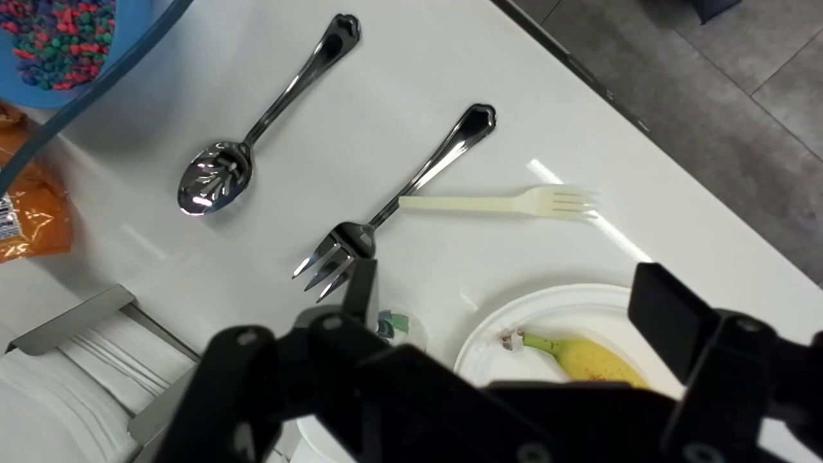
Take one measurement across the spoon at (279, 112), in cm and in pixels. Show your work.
Actual size ~ 21.2 cm
Opposite edges: (182, 211), (361, 31)
Size in the image = sqrt((361 - 182)**2 + (211 - 31)**2) = 254 px
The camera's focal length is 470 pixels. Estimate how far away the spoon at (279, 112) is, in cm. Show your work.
Depth = focal length * actual size / size in the image = 470 * 21.2 / 254 = 39.2 cm
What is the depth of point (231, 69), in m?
0.380
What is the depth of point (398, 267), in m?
0.409
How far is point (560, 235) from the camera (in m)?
0.368
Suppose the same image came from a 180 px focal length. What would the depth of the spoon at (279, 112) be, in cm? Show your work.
Depth = focal length * actual size / size in the image = 180 * 21.2 / 254 = 15.0 cm
